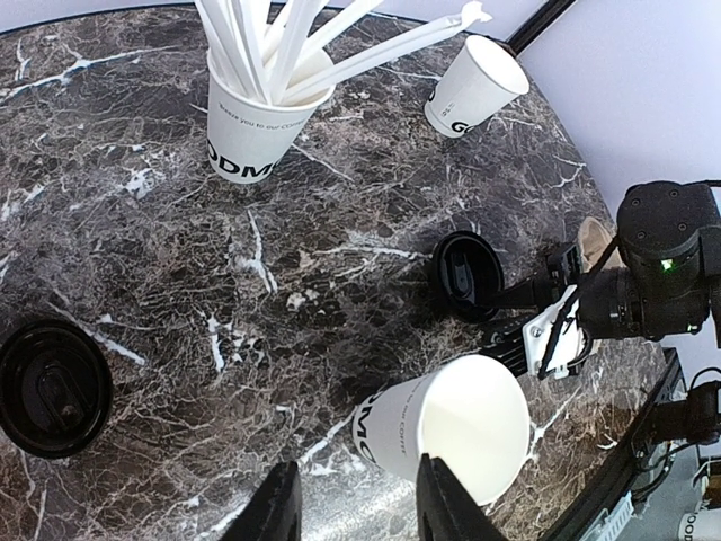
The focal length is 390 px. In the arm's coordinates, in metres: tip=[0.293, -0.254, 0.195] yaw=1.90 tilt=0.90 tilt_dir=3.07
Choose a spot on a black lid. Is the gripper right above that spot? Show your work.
Black lid: pixel (56, 383)
Spot straight below the gripper: (244, 441)
Offset right in the image ≈ -0.135 m
Offset up in the image ≈ 0.025 m
Image right, in the arm's axes = (cos(yaw), sin(yaw)) = (cos(1.90), sin(1.90)) = (-0.323, 0.946)
Image up, in the arm's axes = (-sin(yaw), cos(yaw)) = (-0.946, -0.323)
Move = offset right × image right + offset up × image up = -0.135 × (-0.323, 0.946) + 0.025 × (-0.946, -0.323) = (0.020, -0.136) m
Goal = tip + move = (0.293, -0.254) + (0.020, -0.136) = (0.313, -0.390) m
Distance to move = √(0.020² + (-0.136)²) = 0.137 m
Lined up (within 0.02 m)? 0.137 ≥ 0.02, so no
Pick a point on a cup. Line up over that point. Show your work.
Cup: pixel (484, 79)
Spot straight below the gripper: (244, 441)
Offset right in the image ≈ 0.187 m
Offset up in the image ≈ 0.329 m
Image right, in the arm's axes = (cos(yaw), sin(yaw)) = (cos(1.90), sin(1.90)) = (-0.323, 0.946)
Image up, in the arm's axes = (-sin(yaw), cos(yaw)) = (-0.946, -0.323)
Move = offset right × image right + offset up × image up = 0.187 × (-0.323, 0.946) + 0.329 × (-0.946, -0.323) = (-0.372, 0.071) m
Goal = tip + move = (0.293, -0.254) + (-0.372, 0.071) = (-0.079, -0.183) m
Distance to move = √((-0.372)² + 0.071²) = 0.379 m
Lined up to begin with (within 0.02 m)? 0.379 ≥ 0.02, so no
